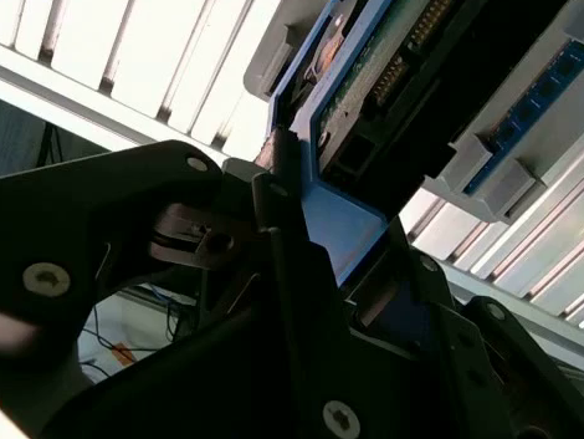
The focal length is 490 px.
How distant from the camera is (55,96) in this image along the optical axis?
1.054ft

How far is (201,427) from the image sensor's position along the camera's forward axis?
6.2cm

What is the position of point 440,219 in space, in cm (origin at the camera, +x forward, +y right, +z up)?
(36.1, 10.9, 0.0)

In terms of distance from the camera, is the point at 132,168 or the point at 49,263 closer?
the point at 49,263

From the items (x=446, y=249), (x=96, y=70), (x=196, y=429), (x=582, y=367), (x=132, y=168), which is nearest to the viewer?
(x=196, y=429)

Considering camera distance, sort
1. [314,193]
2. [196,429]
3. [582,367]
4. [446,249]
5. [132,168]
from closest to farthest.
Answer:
[196,429], [132,168], [314,193], [446,249], [582,367]

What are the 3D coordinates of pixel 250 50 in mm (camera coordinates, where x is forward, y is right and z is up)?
(299, -25, 103)

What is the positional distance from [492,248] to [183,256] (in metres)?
0.32

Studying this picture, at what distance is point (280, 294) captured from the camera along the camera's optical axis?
0.08m

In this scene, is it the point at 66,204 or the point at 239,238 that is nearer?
the point at 66,204

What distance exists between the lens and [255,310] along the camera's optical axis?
0.09 metres

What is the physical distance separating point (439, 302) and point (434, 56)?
0.05m

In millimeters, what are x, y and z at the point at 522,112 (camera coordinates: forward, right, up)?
(296, 139, 65)

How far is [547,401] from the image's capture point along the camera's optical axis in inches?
3.91

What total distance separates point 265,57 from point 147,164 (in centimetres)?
21.5

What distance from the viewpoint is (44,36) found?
0.30 meters

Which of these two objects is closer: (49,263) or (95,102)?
(49,263)

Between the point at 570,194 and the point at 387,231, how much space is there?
27.3cm

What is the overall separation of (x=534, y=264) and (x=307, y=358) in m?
0.36

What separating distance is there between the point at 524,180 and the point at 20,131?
1.26 metres

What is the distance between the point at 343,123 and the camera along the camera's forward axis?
0.13 m

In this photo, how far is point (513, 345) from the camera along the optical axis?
0.360 feet

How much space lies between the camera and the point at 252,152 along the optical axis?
0.34 meters
